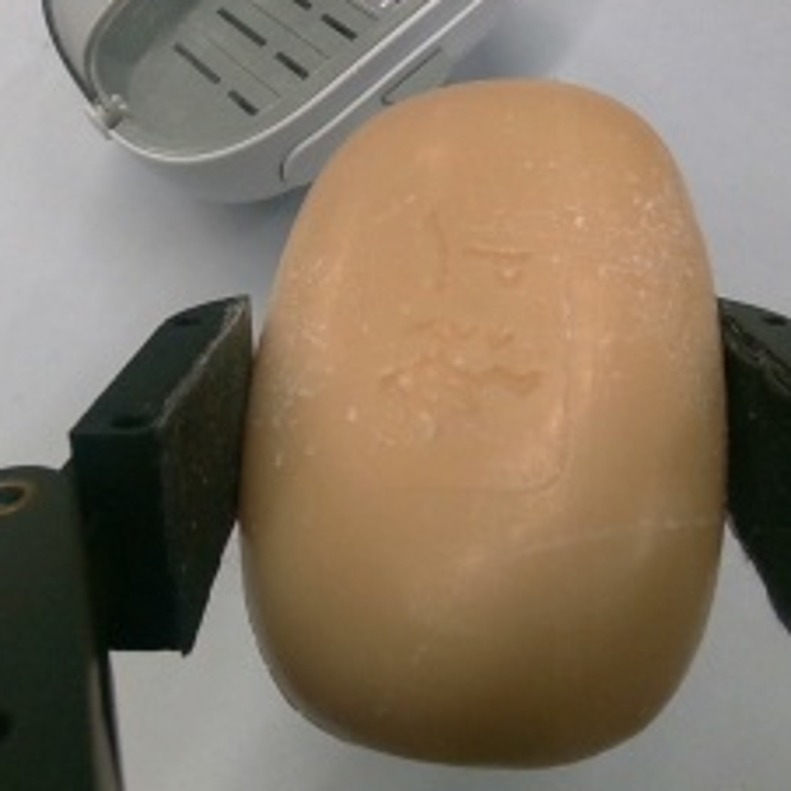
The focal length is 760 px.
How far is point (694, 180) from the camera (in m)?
0.222
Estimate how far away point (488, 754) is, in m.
0.079
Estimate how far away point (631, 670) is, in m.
0.079
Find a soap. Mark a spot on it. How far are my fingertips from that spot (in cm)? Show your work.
Where the fingertips would meet: pixel (457, 338), depth ≈ 10.8 cm
Soap: pixel (488, 435), depth ≈ 7.9 cm
Ahead = object depth - fingertip depth = 7.9 - 10.8 = -2.9 cm
Right of the fingertips ≈ 0.2 cm
Down from the fingertips ≈ 1.1 cm
Straight-line distance = √(ahead² + right² + down²) = √((-2.9)² + 0.2² + 1.1²) = 3.1 cm
